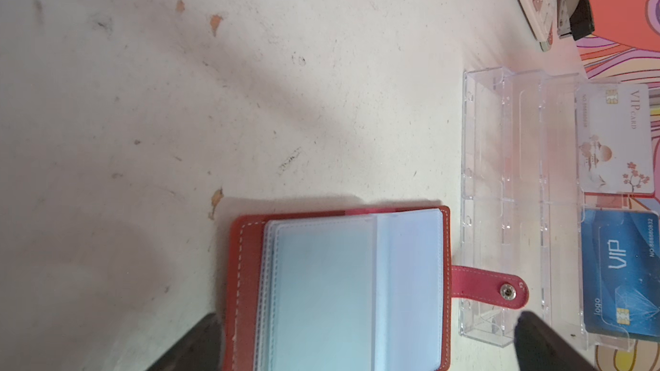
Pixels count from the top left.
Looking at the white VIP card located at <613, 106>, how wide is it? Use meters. Approximately 0.06 m
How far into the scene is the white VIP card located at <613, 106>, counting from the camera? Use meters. Approximately 0.27 m
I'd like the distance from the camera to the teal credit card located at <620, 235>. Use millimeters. Approximately 267 mm
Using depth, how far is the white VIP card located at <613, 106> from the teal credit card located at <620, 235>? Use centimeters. Approximately 10 cm
